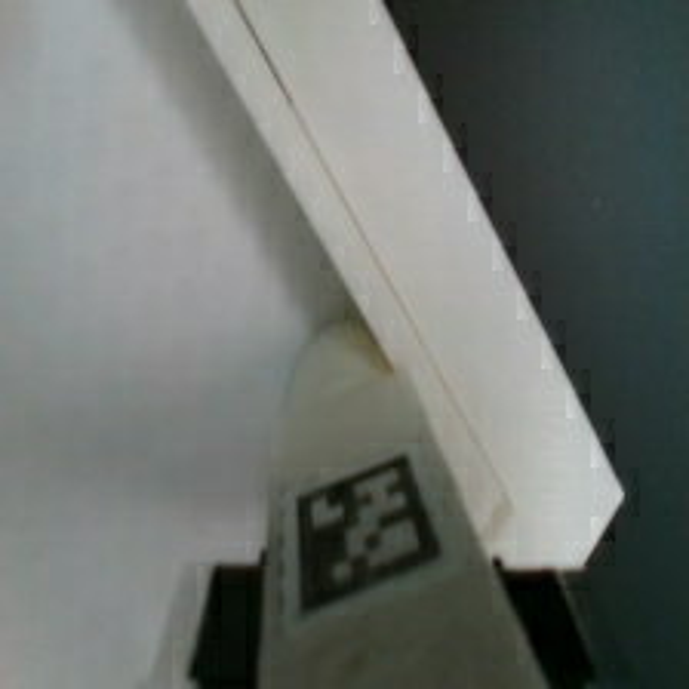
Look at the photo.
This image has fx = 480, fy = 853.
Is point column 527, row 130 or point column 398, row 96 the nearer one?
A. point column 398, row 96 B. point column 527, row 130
A
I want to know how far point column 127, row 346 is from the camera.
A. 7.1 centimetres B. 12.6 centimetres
B
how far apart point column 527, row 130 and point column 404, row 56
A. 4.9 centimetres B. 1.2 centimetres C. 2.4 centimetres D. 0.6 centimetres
A
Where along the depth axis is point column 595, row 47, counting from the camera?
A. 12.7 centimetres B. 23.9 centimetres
A
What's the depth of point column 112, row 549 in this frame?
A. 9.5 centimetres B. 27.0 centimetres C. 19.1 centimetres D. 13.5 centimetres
D
